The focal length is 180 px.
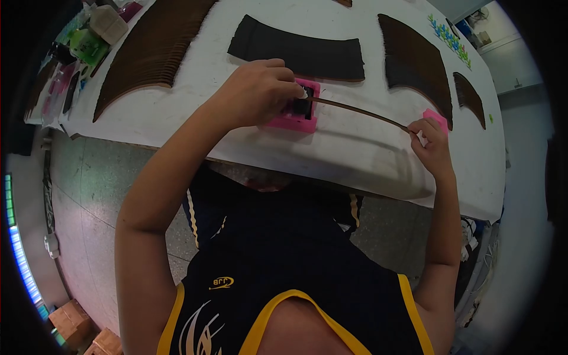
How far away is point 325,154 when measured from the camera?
1.116ft

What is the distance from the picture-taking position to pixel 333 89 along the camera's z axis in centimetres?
34.0

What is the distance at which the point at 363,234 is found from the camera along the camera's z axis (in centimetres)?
110.2

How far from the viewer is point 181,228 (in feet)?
3.345

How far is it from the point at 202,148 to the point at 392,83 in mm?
446

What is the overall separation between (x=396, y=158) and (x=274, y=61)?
1.074 feet

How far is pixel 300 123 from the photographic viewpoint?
0.305 meters

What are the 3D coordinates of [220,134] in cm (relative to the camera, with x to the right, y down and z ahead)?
(-8.8, -6.4, 23.8)

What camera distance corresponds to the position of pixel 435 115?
1.139ft

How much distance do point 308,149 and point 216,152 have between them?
203mm

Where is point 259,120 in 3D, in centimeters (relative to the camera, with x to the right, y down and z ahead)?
(-3.3, -8.2, 24.1)

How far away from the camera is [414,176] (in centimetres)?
36.4

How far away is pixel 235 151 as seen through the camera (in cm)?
36.9

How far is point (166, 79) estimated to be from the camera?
287mm

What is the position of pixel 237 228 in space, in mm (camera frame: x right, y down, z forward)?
(-125, 134, 470)

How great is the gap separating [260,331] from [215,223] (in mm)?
377

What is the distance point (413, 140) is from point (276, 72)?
306 millimetres

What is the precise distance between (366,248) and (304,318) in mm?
1125
